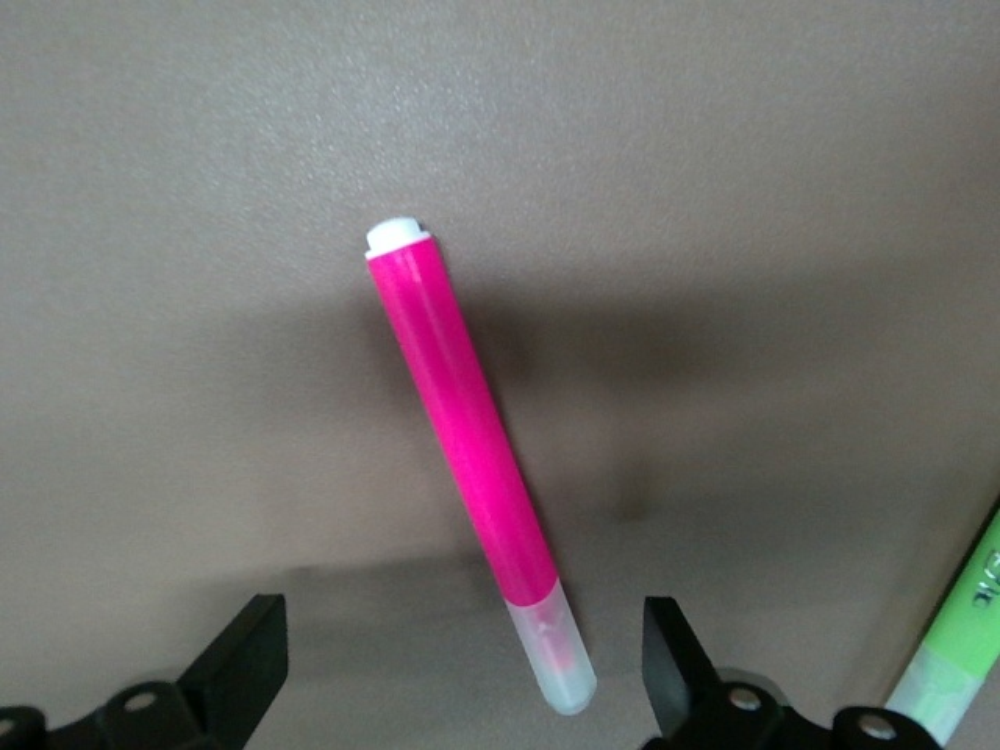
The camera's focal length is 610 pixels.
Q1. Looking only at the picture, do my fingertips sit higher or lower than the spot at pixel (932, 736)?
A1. higher

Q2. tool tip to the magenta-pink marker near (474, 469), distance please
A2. ~0.047 m

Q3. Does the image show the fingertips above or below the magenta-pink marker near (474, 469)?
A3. below

